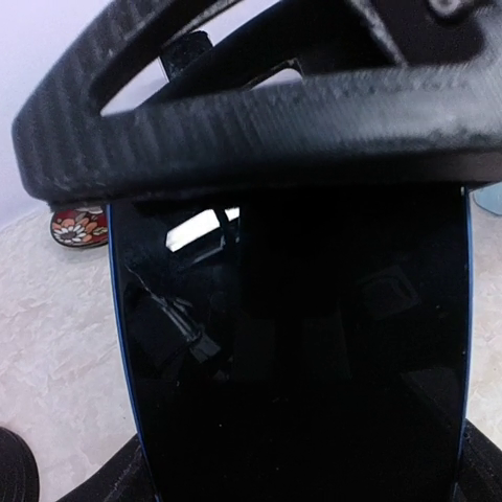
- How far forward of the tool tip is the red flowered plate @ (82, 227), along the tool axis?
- 32.2 cm
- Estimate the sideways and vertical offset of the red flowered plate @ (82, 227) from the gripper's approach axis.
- left 27.8 cm, down 6.6 cm
